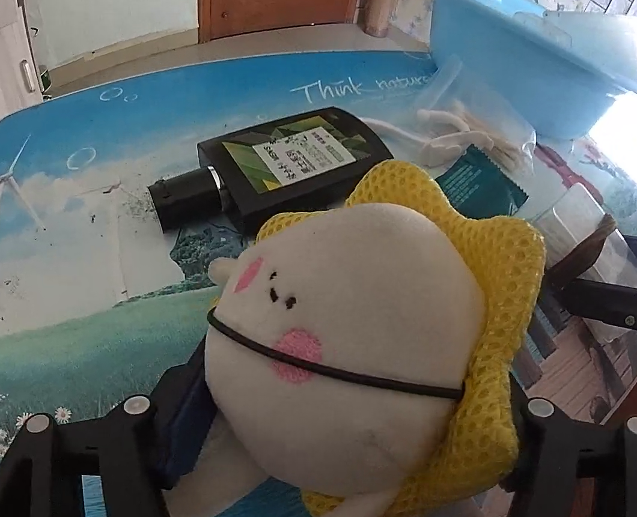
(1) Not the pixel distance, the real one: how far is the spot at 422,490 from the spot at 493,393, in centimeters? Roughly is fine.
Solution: It's about 3 cm.
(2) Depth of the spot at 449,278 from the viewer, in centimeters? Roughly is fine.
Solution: 8 cm or so.
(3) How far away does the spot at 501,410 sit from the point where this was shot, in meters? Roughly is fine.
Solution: The depth is 0.07 m.
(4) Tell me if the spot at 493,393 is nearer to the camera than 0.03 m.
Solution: No
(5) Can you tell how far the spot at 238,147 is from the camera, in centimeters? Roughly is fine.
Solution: The camera is 17 cm from the spot at 238,147.
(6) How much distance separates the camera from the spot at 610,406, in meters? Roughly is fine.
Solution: The spot at 610,406 sits about 0.13 m away.
